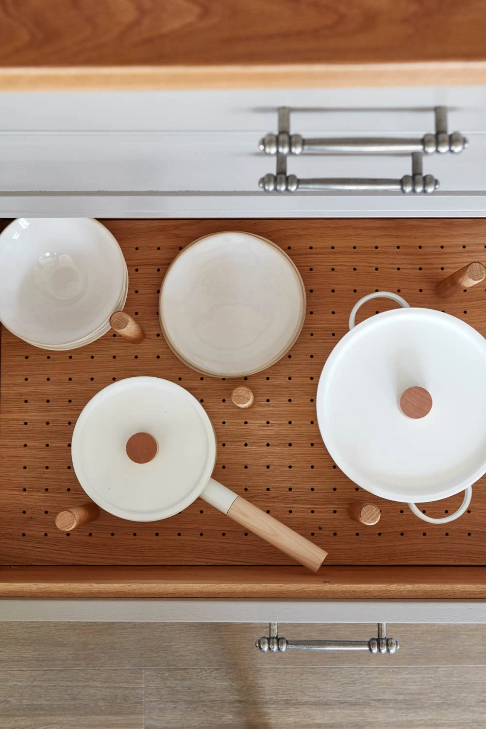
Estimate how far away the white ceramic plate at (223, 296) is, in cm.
85.8
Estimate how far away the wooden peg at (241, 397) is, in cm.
75.0
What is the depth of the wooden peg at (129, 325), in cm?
75.9
